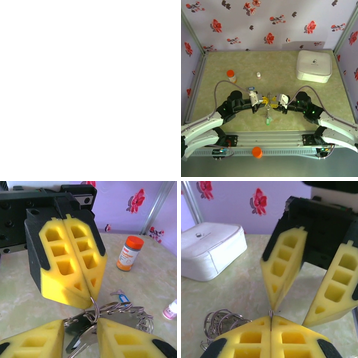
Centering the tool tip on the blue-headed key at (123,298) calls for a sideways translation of 12.2 centimeters to the right.
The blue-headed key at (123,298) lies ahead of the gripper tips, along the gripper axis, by 24.9 centimeters.
